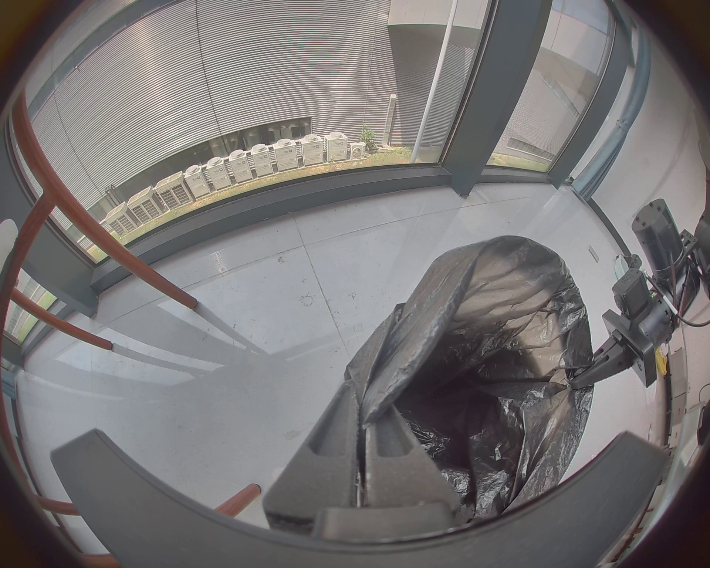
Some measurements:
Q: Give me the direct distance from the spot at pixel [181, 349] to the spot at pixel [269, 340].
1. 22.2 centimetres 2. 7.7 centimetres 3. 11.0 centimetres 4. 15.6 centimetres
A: 1. 22.2 centimetres
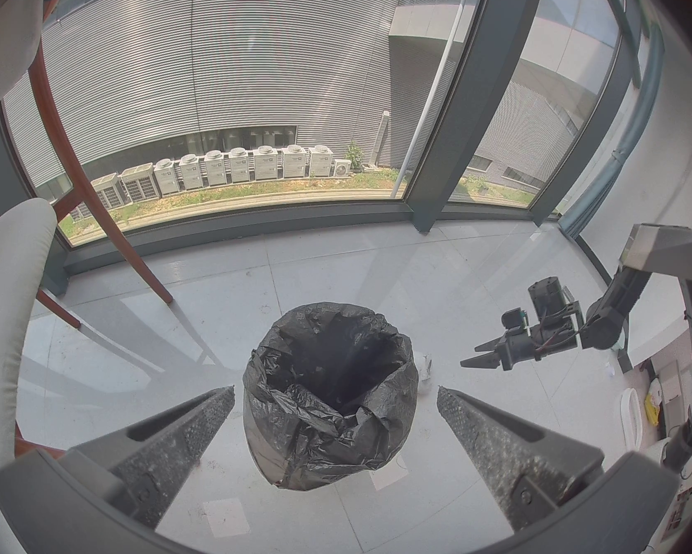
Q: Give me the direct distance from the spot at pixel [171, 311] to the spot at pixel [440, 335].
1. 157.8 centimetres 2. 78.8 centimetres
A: 2. 78.8 centimetres
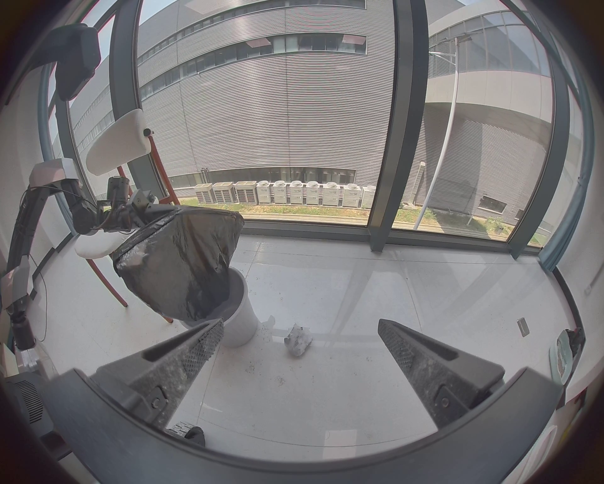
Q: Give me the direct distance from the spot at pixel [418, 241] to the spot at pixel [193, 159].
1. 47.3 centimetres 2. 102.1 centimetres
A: 2. 102.1 centimetres
